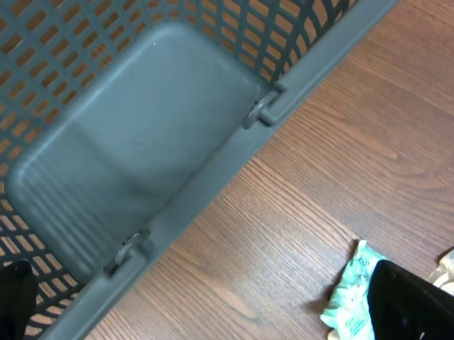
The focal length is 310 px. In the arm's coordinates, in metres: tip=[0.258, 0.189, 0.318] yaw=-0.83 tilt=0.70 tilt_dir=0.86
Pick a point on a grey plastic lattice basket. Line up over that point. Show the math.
Grey plastic lattice basket: pixel (78, 121)
Where the gripper would land: (211, 254)
Error right in the picture: about -0.192 m
Error up in the picture: about 0.186 m
Picture right, in the arm's axes = (cos(yaw), sin(yaw)) = (cos(-0.83), sin(-0.83)) = (0.675, -0.738)
Picture up, in the arm's axes = (-sin(yaw), cos(yaw)) = (0.738, 0.675)
Move = error right * picture right + error up * picture up = -0.192 * (0.675, -0.738) + 0.186 * (0.738, 0.675) = (0.008, 0.267) m
New position = tip + move = (0.258, 0.189) + (0.008, 0.267) = (0.266, 0.456) m
Length of the move = sqrt(0.008^2 + 0.267^2) = 0.267 m
Lined up before the move (within 0.02 m)? 0.267 >= 0.02, so no
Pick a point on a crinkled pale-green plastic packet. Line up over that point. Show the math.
Crinkled pale-green plastic packet: pixel (344, 315)
Where the gripper would land: (211, 254)
Error right in the picture: about 0.150 m
Error up in the picture: about -0.065 m
Picture right, in the arm's axes = (cos(yaw), sin(yaw)) = (cos(-0.83), sin(-0.83)) = (0.675, -0.738)
Picture up, in the arm's axes = (-sin(yaw), cos(yaw)) = (0.738, 0.675)
Move = error right * picture right + error up * picture up = 0.150 * (0.675, -0.738) + (-0.065) * (0.738, 0.675) = (0.053, -0.155) m
New position = tip + move = (0.258, 0.189) + (0.053, -0.155) = (0.311, 0.034) m
Length of the move = sqrt(0.053^2 + (-0.155)^2) = 0.164 m
Lined up before the move (within 0.02 m)? 0.164 >= 0.02, so no
